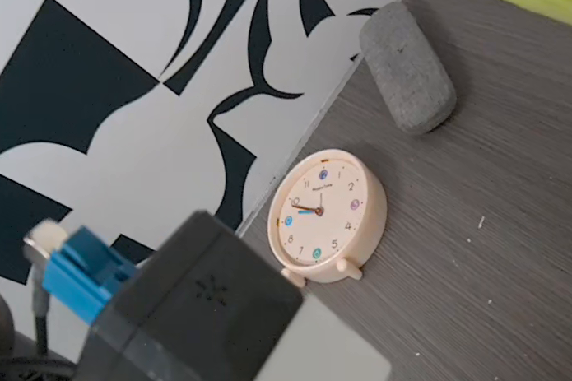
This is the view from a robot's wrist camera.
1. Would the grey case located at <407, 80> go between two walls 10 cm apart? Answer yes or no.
Yes
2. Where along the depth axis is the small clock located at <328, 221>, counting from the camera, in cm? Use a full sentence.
The distance between the lens and the small clock located at <328, 221> is 54.5 cm.
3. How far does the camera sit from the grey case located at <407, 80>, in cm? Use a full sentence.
The depth of the grey case located at <407, 80> is 53.7 cm.
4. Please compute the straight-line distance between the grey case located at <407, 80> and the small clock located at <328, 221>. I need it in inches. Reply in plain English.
Straight-line distance, the grey case located at <407, 80> to the small clock located at <328, 221>: 5.9 in.
